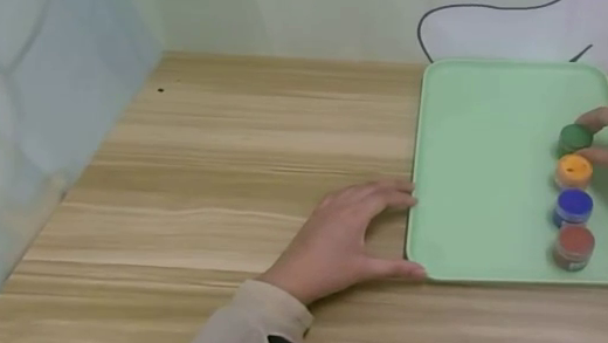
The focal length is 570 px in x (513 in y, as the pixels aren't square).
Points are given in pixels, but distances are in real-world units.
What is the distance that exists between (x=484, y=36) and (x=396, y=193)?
25.1cm

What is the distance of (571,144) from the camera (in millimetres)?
533

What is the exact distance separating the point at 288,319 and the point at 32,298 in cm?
23.1

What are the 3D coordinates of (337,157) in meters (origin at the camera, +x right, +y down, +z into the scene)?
(0.035, -0.016, 0.612)

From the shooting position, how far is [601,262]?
1.566 ft

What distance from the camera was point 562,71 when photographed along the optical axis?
0.622 metres

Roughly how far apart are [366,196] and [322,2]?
26.6 cm

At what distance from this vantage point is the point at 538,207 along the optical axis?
51.7 cm

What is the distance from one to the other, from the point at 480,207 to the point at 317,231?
153 mm

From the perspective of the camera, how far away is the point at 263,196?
0.596m

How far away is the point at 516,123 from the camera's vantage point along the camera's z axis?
586 mm

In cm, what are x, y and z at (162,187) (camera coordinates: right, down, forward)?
(-13.1, 1.4, 61.9)

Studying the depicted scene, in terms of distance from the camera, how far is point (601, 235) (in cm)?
49.0

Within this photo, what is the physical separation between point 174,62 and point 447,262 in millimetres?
422

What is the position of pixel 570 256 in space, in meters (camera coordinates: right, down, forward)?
(0.227, 0.085, 0.476)

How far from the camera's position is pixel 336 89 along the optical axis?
0.672m

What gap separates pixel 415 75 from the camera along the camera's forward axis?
0.664 m
